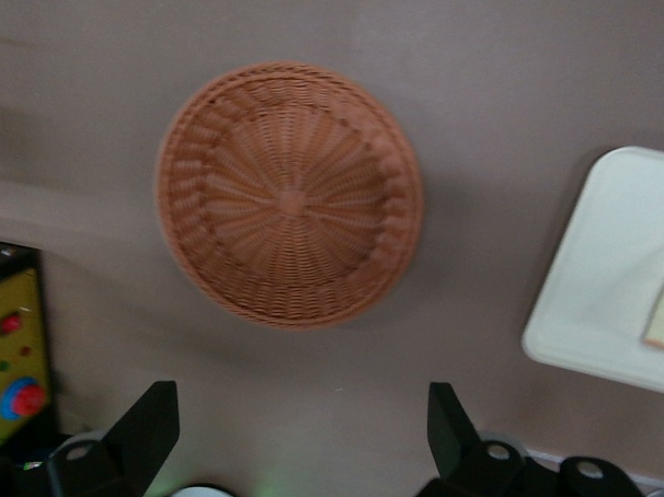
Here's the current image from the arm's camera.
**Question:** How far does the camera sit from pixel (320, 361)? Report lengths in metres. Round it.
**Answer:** 0.58

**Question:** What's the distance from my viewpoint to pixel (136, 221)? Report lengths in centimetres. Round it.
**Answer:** 56

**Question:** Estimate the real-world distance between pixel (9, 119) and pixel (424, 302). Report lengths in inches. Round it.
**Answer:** 22

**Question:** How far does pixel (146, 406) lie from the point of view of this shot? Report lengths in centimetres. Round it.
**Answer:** 13

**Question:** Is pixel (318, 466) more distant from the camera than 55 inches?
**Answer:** Nope

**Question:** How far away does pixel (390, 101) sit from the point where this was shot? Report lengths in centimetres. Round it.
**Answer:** 46

